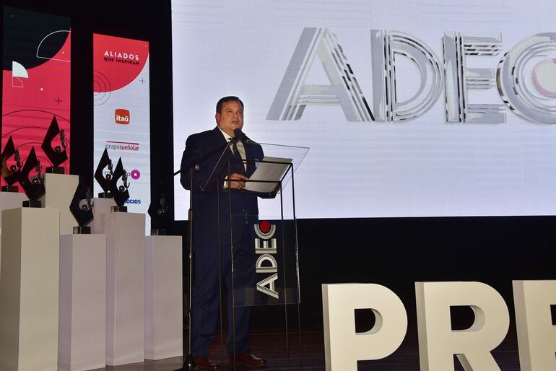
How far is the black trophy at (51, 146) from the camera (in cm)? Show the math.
Endpoints: (53, 116), (60, 173)
True size ≈ 39.9 cm
Size in pixels = sqrt((60 - 53)^2 + (173 - 116)^2) = 57 px
Focal length ≈ 560 px
Depth = focal length * true size / size in pixels = 560 * 39.9 / 57 = 392.0 cm
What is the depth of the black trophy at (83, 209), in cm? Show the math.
Endpoints: (79, 179), (82, 233)
True size ≈ 36.8 cm
Size in pixels = sqrt((82 - 79)^2 + (233 - 179)^2) = 54 px
Depth = focal length * true size / size in pixels = 560 * 36.8 / 54 = 381.6 cm
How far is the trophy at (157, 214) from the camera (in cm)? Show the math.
Endpoints: (161, 193), (161, 234)
True size ≈ 29.4 cm
Size in pixels = 234 - 193 = 41 px
Depth = focal length * true size / size in pixels = 560 * 29.4 / 41 = 401.6 cm
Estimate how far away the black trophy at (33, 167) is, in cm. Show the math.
Endpoints: (30, 149), (41, 197)
True size ≈ 31.0 cm
Size in pixels = sqrt((41 - 30)^2 + (197 - 149)^2) = 49 px
Depth = focal length * true size / size in pixels = 560 * 31.0 / 49 = 354.3 cm
